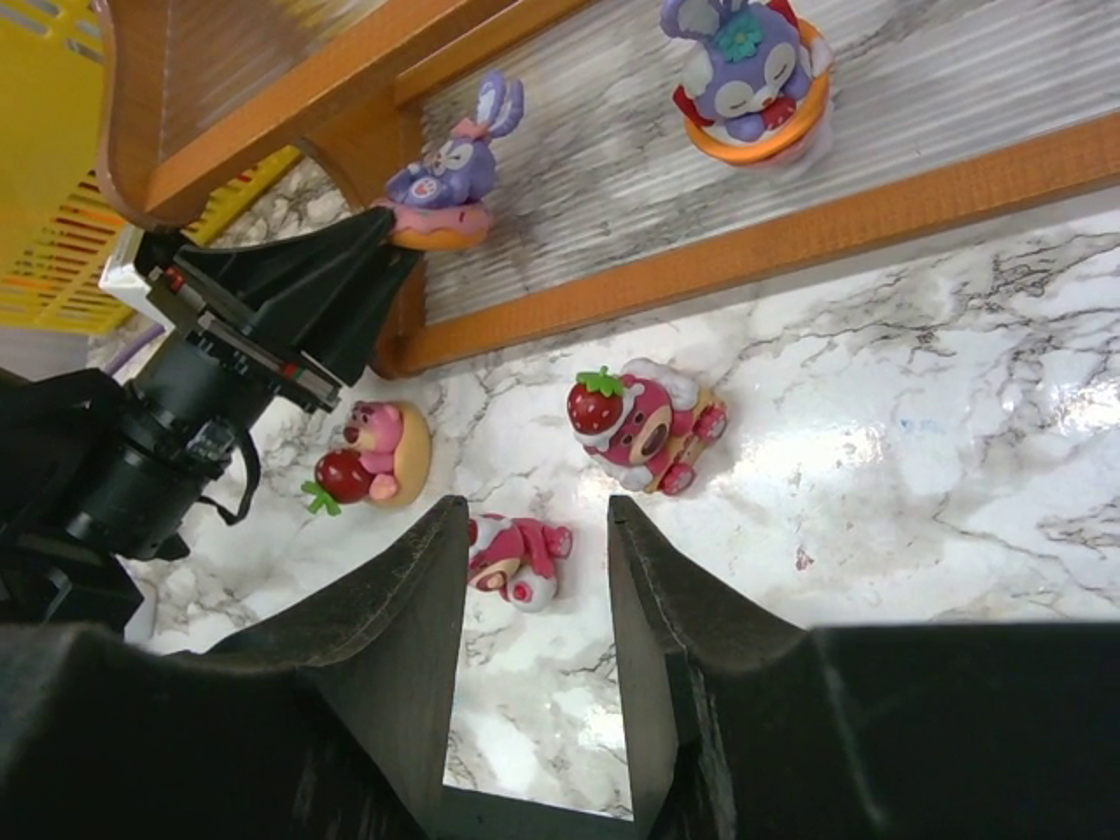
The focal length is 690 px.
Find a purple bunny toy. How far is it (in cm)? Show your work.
Pixel: (452, 175)
Opposite edges: (421, 207), (522, 96)
Span in the image = sqrt((522 - 421)**2 + (207 - 96)**2) = 150 px
Physical span ~ 7.2 cm
Depth = focal length * physical span / span in the image = 690 * 7.2 / 150 = 33.1 cm
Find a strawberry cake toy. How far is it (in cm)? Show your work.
Pixel: (643, 420)
Opposite edges: (607, 472), (672, 369)
Span in the image = sqrt((672 - 607)**2 + (472 - 369)**2) = 122 px
Physical span ~ 5.0 cm
Depth = focal length * physical span / span in the image = 690 * 5.0 / 122 = 28.3 cm
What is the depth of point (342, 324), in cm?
33.3
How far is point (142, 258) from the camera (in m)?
0.360
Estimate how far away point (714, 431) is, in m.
0.287
